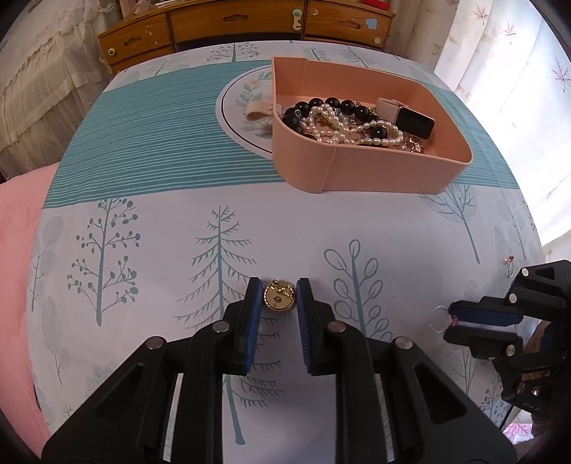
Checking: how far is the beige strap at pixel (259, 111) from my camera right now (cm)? 15.4 cm
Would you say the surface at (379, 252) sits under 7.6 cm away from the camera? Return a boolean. False
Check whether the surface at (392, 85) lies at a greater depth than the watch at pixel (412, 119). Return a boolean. True
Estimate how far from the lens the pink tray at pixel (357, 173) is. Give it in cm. 14.2 cm
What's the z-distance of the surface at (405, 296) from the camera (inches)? 5.2 in
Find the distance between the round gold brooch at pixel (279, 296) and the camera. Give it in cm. 12.5 cm
